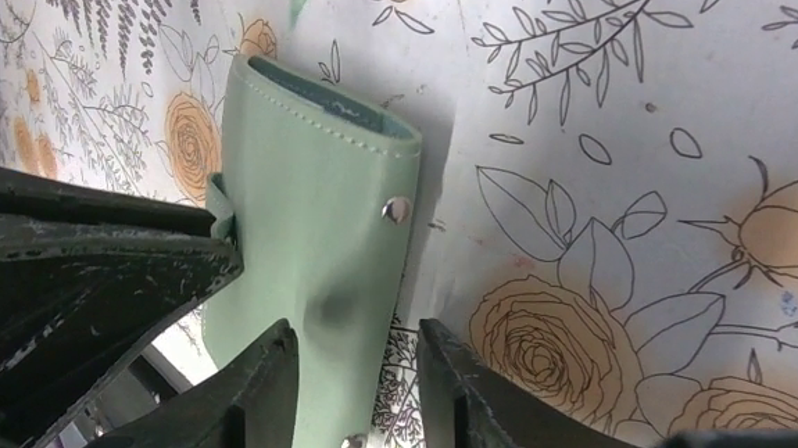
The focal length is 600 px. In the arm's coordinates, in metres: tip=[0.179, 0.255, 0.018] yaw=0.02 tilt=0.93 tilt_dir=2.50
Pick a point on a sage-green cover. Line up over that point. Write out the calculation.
Sage-green cover: at (319, 153)
Where the gripper would land: (364, 328)
Offset right in the picture ≈ -0.009 m
Offset up in the picture ≈ 0.043 m
Picture right, in the arm's axes = (cos(yaw), sin(yaw)) = (cos(0.02), sin(0.02)) = (1.000, 0.020)
Picture up, in the arm's axes = (-sin(yaw), cos(yaw)) = (-0.020, 1.000)
Move = offset right × picture right + offset up × picture up = -0.009 × (1.000, 0.020) + 0.043 × (-0.020, 1.000) = (-0.010, 0.043) m
Target = tip + move = (0.179, 0.255) + (-0.010, 0.043) = (0.169, 0.298) m
Length of the move = √((-0.010)² + 0.043²) = 0.044 m
Lined up to begin with (within 0.02 m)? 0.044 ≥ 0.02, so no
